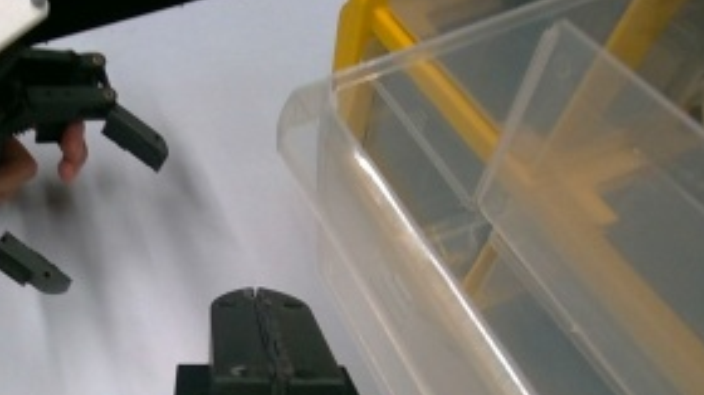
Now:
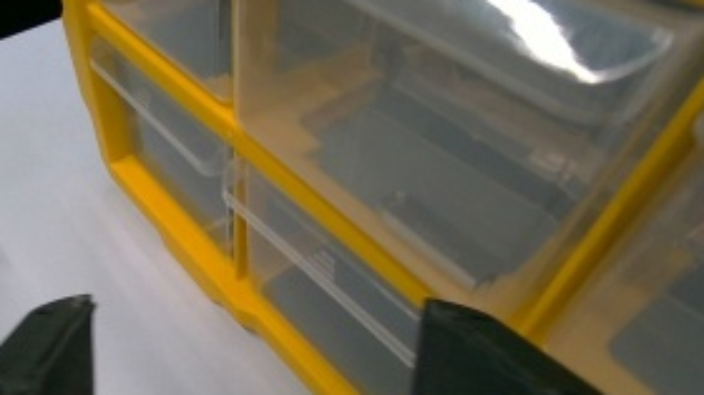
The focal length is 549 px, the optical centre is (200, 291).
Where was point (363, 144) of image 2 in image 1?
[702, 251]
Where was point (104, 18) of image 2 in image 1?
[388, 23]
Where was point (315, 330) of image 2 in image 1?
[544, 370]
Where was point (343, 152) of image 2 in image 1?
[670, 249]
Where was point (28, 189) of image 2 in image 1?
[250, 161]
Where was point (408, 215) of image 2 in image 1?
out of view
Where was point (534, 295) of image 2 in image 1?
out of view
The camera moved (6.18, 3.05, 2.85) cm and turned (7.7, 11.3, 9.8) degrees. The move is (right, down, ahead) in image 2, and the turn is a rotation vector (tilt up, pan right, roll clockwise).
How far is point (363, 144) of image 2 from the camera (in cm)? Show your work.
Match in image 1: (702, 251)
Lens distortion: small
Without the rotation = (702, 251) rotated by (-7.7, -11.3, -9.8) degrees = (523, 261)
Parallax in x = 523 − 363 = 160 px
Pixels from centre = 523 − 200 = 323 px
Depth = (focal length × move right − pixels from centre × move ahead) ÷ parallax = (549 × 6.18 − 323 × 2.85) ÷ 160 = (3392.82 − 920.55) ÷ 160 = 2472.27 ÷ 160 = 15.5 cm
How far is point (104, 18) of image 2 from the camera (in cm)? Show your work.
Match in image 1: (388, 23)
Lens distortion: small
Without the rotation = (388, 23) rotated by (-7.7, -11.3, -9.8) degrees = (230, 101)
Parallax in x = 230 − 104 = 126 px
Pixels from centre = 230 − 200 = 30 px
Depth = (focal length × move right − pixels from centre × move ahead) ÷ parallax = (549 × 6.18 − 30 × 2.85) ÷ 126 = (3392.82 − 85.5) ÷ 126 = 3307.32 ÷ 126 = 26.2 cm
